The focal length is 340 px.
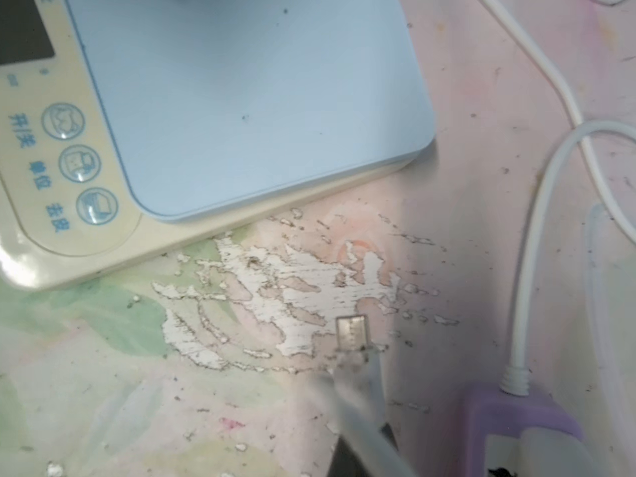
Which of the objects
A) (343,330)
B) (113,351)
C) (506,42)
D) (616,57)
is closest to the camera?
(113,351)

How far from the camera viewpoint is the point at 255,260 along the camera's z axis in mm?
161

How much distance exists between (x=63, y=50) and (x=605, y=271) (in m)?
0.314

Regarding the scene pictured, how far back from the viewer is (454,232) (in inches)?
7.39

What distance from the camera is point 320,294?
16.7cm

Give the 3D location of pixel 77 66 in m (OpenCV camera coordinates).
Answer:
(-0.083, -0.056, 0.130)

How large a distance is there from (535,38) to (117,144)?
0.845 ft

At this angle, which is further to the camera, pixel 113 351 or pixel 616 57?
pixel 616 57

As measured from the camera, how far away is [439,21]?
0.655 feet

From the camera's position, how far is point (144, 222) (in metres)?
0.133

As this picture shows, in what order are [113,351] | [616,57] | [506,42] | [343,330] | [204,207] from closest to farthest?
[204,207], [113,351], [343,330], [506,42], [616,57]

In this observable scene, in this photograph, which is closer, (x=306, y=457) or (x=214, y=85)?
(x=214, y=85)

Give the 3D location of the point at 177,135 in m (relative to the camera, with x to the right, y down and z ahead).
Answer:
(-0.049, -0.034, 0.127)

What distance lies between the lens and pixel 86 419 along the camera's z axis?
14.2 centimetres

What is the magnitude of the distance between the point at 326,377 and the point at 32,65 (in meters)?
0.160

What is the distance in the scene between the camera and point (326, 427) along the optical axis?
0.161 meters

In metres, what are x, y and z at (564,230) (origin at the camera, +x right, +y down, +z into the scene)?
(0.167, -0.005, 0.208)

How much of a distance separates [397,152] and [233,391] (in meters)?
0.122

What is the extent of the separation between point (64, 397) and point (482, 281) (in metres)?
0.203

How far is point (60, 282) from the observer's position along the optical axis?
12.8 cm

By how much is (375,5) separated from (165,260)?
5.46 inches

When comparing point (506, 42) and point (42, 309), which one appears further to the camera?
point (506, 42)

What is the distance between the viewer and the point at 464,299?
0.185 m
